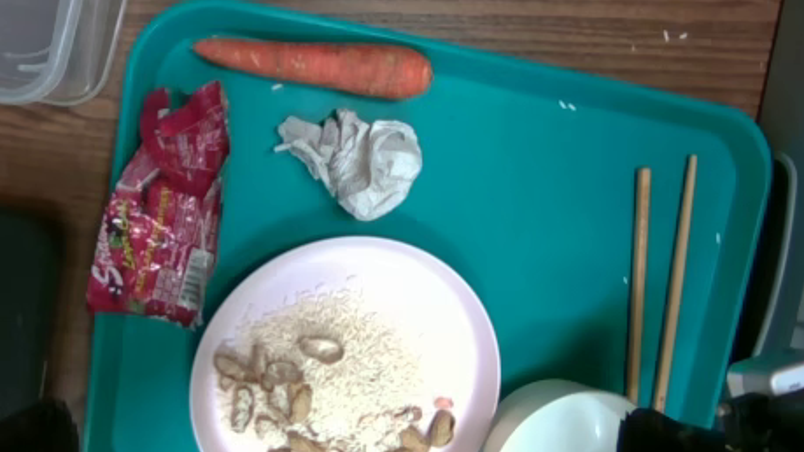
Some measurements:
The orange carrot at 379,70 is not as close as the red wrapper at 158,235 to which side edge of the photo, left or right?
Left.
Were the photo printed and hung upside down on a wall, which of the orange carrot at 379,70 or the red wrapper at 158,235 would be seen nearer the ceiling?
The red wrapper.
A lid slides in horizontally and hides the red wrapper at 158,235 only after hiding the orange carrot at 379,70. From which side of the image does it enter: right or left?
Right.
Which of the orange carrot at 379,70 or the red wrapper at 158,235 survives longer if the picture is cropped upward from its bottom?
The orange carrot.
